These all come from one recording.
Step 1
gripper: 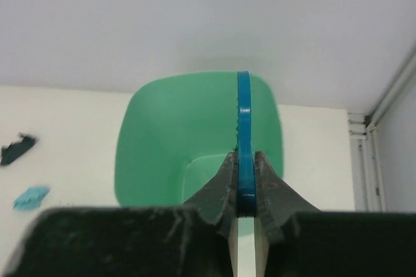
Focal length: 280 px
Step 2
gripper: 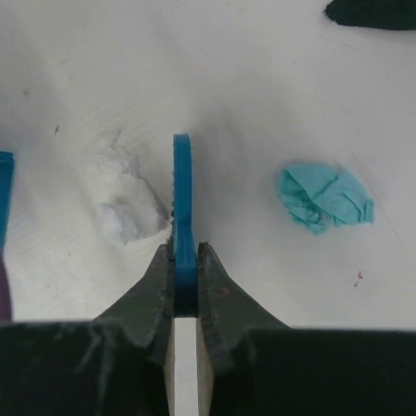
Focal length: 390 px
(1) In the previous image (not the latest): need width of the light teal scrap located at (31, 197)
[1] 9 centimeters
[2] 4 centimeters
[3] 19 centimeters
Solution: 2
